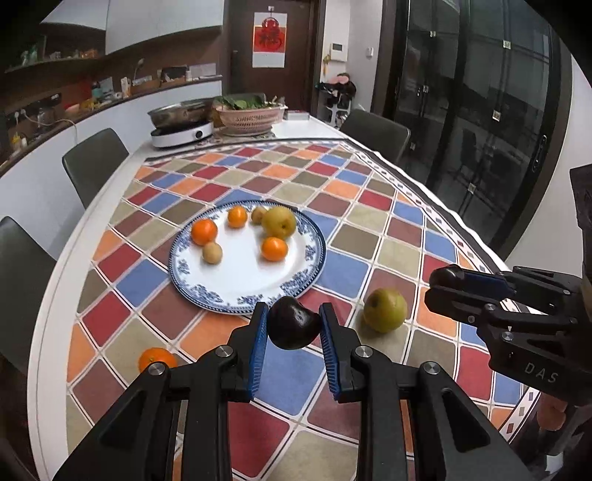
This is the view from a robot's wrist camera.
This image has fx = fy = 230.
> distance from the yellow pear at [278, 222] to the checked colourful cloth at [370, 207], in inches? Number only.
8.3
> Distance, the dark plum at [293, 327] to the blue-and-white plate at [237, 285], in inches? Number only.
6.9
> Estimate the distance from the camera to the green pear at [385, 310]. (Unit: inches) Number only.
8.2
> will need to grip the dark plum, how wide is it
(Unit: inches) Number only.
1.1
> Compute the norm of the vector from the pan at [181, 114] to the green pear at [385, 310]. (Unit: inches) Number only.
30.9
